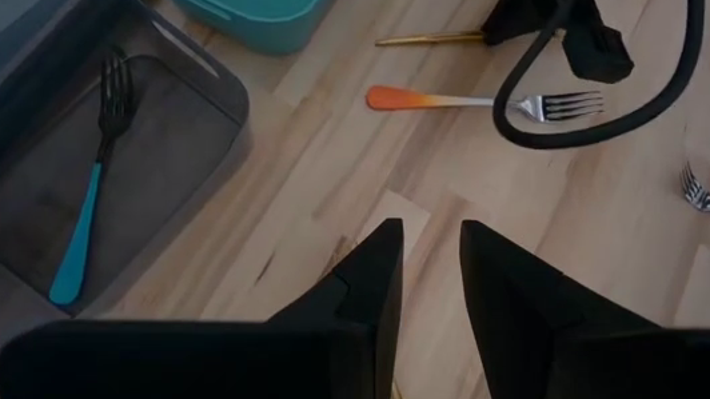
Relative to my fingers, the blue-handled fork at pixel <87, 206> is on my left.
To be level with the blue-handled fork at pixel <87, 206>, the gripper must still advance 18 centimeters.
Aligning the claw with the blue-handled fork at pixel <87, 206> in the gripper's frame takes 23 centimeters left and 7 centimeters down.
